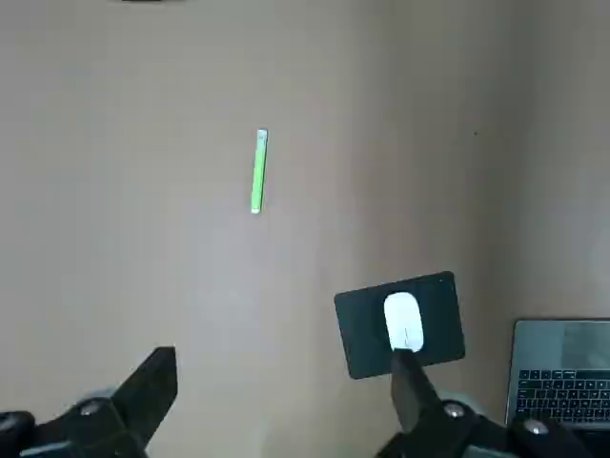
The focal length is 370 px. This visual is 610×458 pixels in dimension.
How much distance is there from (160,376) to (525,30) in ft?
2.252

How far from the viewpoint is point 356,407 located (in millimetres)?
666

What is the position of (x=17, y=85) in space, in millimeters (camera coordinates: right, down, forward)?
(-460, -237, 584)

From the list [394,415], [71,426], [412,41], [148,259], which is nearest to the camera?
[71,426]

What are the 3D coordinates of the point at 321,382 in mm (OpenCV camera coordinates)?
(27, 264, 659)

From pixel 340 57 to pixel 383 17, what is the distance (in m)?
0.087

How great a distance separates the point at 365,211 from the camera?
611 mm

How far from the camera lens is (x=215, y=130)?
0.592 metres

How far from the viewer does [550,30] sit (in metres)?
0.562

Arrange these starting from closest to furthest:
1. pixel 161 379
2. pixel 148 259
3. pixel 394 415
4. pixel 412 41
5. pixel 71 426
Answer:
pixel 71 426 < pixel 161 379 < pixel 412 41 < pixel 148 259 < pixel 394 415

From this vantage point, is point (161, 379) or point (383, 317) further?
point (383, 317)

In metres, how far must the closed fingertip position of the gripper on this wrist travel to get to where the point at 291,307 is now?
0.488

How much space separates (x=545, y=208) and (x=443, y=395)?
0.368 meters

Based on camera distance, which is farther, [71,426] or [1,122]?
[1,122]

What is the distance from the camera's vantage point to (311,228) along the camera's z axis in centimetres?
61.6

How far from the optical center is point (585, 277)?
2.045 feet

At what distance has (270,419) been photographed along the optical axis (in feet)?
2.202

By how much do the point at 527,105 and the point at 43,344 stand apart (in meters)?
0.914

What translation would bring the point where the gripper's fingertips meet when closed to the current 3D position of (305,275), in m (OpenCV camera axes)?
(0.006, 0.019, 0.473)

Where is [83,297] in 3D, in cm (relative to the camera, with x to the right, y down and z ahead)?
(-38.8, 10.9, 63.8)

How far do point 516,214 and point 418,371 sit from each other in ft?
1.925

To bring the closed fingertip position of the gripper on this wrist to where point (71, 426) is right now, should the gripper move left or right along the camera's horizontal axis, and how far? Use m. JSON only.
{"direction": "left", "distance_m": 0.050}

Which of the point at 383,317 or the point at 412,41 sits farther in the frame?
the point at 383,317

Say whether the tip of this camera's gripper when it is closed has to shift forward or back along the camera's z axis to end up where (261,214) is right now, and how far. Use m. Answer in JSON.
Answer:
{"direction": "forward", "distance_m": 0.457}

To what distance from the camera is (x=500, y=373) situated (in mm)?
652

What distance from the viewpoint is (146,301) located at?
0.638m

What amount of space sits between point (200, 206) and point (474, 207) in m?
0.451
